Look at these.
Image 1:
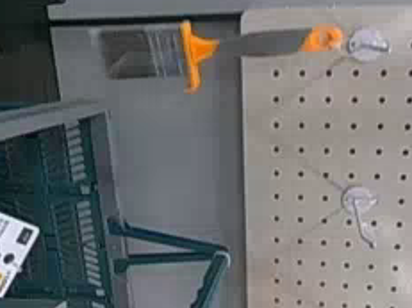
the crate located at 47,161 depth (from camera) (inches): 16.0
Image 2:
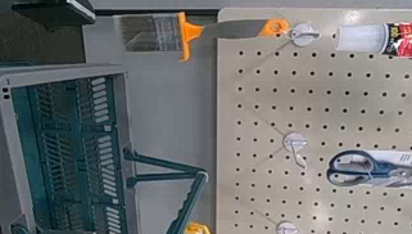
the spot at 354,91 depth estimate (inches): 16.9
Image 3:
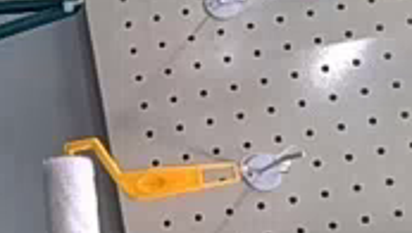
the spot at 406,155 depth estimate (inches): 20.0
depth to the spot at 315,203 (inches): 19.2
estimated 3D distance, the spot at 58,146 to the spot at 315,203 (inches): 10.1
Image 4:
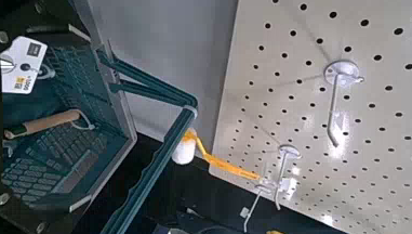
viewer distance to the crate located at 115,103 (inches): 12.6
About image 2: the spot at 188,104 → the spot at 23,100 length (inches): 9.9
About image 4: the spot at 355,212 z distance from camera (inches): 18.0
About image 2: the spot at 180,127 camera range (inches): 21.3
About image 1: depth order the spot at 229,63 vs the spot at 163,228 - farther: spot at 163,228
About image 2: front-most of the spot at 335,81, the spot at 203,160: spot at 335,81
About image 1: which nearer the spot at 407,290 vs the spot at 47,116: spot at 47,116
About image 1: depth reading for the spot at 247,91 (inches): 17.4
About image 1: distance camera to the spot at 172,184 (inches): 21.0
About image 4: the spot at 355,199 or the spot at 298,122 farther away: spot at 355,199
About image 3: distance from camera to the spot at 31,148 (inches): 20.5
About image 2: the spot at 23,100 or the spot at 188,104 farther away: spot at 188,104
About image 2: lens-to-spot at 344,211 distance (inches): 18.7
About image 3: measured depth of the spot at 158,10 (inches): 21.0
